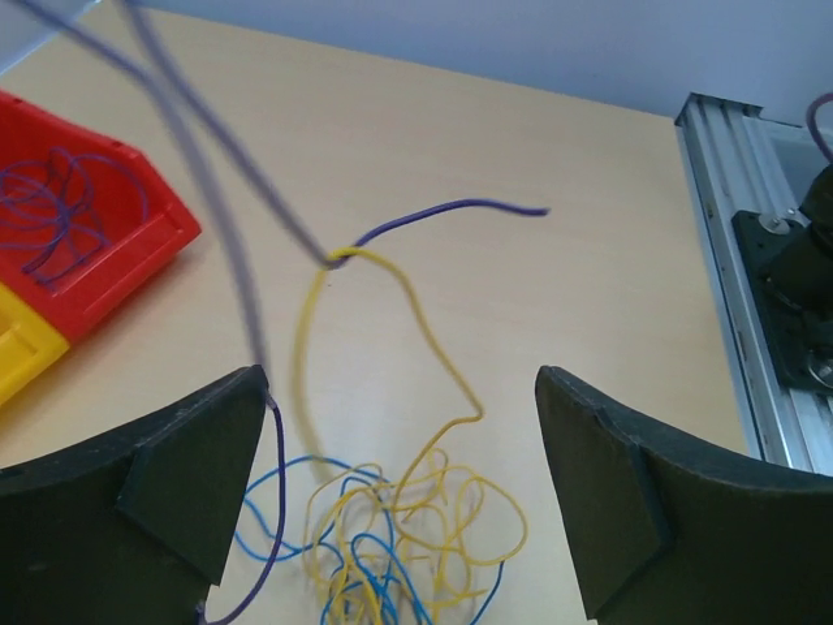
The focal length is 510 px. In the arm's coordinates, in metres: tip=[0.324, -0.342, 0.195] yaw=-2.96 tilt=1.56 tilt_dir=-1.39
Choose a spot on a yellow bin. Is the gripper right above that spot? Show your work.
Yellow bin: pixel (33, 344)
Spot straight below the gripper: (381, 542)
Gap right in the image ≈ -0.208 m
Gap up in the image ≈ 0.092 m
Image right, in the arm's axes = (cos(yaw), sin(yaw)) = (cos(-2.96), sin(-2.96)) = (-0.984, -0.181)
Image up, in the arm's axes = (-sin(yaw), cos(yaw)) = (0.181, -0.984)
Move = gap right * image right + gap up * image up = -0.208 * (-0.984, -0.181) + 0.092 * (0.181, -0.984) = (0.221, -0.053) m
Target = tip + move = (0.324, -0.342) + (0.221, -0.053) = (0.545, -0.395) m
Length of the move = sqrt(0.221^2 + (-0.053)^2) = 0.227 m
Lined up (within 0.02 m)? 0.227 >= 0.02, so no
